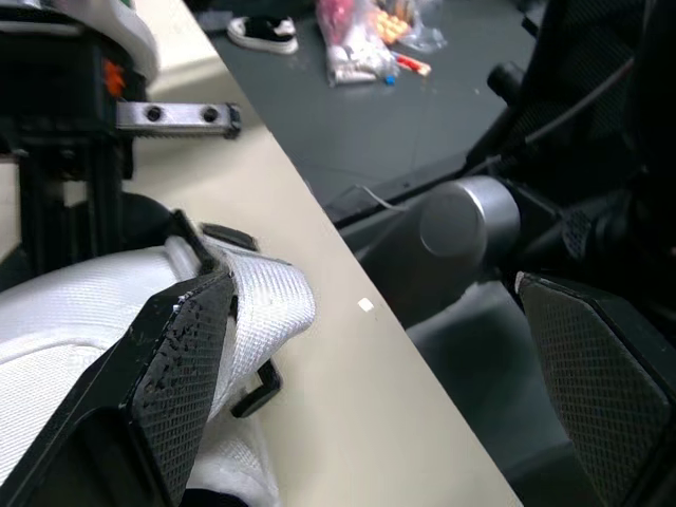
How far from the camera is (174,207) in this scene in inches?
8.41

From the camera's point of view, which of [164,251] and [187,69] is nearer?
[164,251]

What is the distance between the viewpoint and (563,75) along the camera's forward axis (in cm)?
46.9

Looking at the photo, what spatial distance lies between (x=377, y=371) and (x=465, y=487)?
5.3 cm

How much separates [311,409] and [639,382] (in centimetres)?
12.3

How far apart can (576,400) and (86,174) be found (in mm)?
159

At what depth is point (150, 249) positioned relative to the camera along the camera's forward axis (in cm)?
14.1

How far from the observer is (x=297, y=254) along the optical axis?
8.01 inches

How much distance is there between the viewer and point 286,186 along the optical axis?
0.746 feet

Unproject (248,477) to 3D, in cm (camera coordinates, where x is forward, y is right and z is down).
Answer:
(10.7, -2.3, 5.8)

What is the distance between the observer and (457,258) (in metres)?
0.344

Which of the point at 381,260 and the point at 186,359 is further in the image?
the point at 381,260

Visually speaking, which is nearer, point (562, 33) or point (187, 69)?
point (187, 69)

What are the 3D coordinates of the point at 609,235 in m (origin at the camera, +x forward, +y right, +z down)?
(0.271, 0.179, -0.012)

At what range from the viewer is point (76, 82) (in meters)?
0.128

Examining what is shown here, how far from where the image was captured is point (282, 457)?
15.2 cm

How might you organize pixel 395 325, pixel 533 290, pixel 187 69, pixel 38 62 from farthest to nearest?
pixel 187 69 → pixel 395 325 → pixel 38 62 → pixel 533 290

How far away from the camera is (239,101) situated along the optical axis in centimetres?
26.6

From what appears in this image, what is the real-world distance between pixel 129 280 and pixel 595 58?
509 millimetres

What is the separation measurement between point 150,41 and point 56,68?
0.043 metres

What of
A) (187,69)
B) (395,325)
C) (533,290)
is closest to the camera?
(533,290)

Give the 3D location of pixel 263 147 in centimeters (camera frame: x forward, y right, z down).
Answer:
(24.3, -4.4, -6.2)

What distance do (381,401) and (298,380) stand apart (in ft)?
0.114
